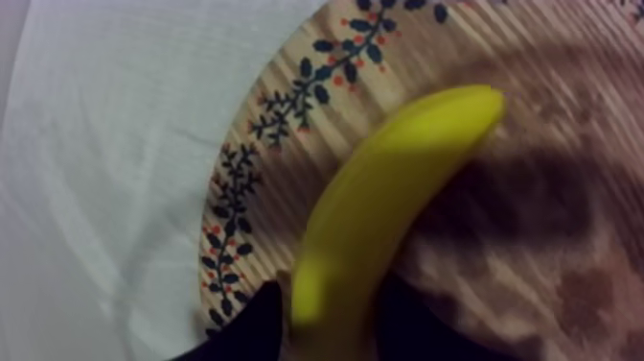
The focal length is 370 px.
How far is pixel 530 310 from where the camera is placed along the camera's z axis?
13.6 cm

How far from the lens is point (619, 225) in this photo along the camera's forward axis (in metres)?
0.12

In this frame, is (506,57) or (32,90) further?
(32,90)

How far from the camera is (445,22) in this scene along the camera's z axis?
133mm

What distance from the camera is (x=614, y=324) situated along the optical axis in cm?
12.2

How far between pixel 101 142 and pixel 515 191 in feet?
0.76

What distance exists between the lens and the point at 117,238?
0.21 m

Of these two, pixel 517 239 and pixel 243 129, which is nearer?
pixel 517 239

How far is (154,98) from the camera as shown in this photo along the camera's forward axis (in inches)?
7.37

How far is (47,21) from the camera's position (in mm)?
218

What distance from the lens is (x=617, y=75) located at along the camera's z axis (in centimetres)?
11.1

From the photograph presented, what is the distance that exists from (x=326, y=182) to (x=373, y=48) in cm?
5.9

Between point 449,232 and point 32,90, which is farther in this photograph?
point 32,90

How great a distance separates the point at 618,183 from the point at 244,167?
0.545ft

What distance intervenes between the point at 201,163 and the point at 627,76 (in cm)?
20.3

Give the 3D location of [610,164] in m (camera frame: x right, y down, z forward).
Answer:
(0.118, -0.008, 0.117)

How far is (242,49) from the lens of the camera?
0.551ft

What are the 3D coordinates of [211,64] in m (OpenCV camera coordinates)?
(-0.055, -0.060, 0.174)

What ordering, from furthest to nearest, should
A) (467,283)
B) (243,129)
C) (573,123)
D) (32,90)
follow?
(32,90) > (243,129) > (467,283) > (573,123)

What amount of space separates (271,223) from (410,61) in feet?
0.30

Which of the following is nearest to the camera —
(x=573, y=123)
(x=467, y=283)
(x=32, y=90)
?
(x=573, y=123)

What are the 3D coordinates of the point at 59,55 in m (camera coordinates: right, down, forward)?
(-0.195, -0.096, 0.214)

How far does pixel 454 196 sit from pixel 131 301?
206mm
